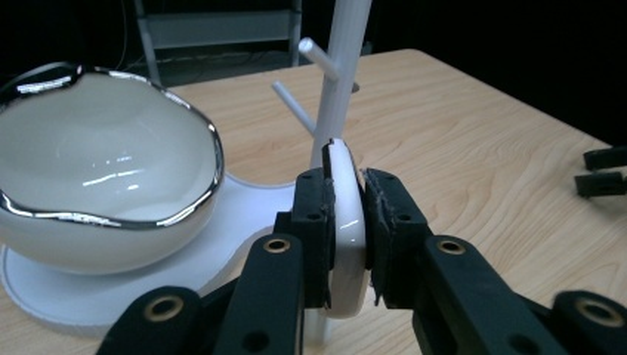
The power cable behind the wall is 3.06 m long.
Depth to the point at column 98, row 323, please. Use centimeters. No need to be exact. Write numbers in words.
Answer:
Nineteen centimetres.
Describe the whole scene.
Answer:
A black two-fingered gripper is holding a glossy white object edge-on in front of a white post with pegs. To the left, a shiny cream bowl with a wavy silver rim sits on a white base. Everything is on a light wood-grain table, with a dark background behind it.
closer one? the point @ column 104, row 178 / the upright white post @ column 340, row 82
Answer:
The upright white post.
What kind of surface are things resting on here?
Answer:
They are on a table with a light wood-grain top.
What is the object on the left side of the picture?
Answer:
A glossy cream bowl with a silver rim
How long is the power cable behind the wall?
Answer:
The power cable behind the wall is 3.06 m long.
